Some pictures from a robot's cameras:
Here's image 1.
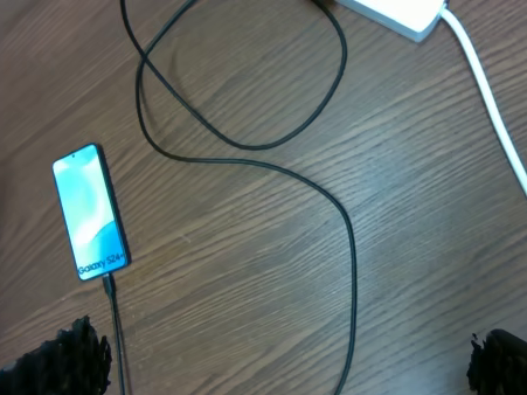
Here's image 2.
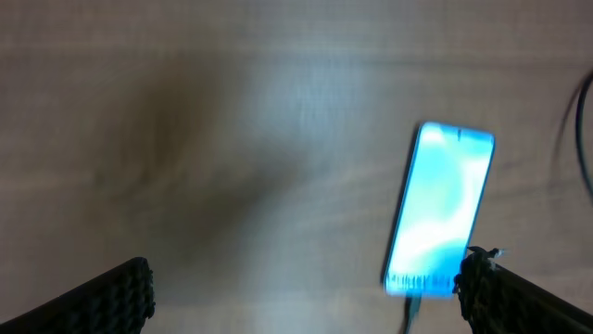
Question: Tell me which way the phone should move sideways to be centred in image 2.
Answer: left

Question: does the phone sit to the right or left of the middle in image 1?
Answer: left

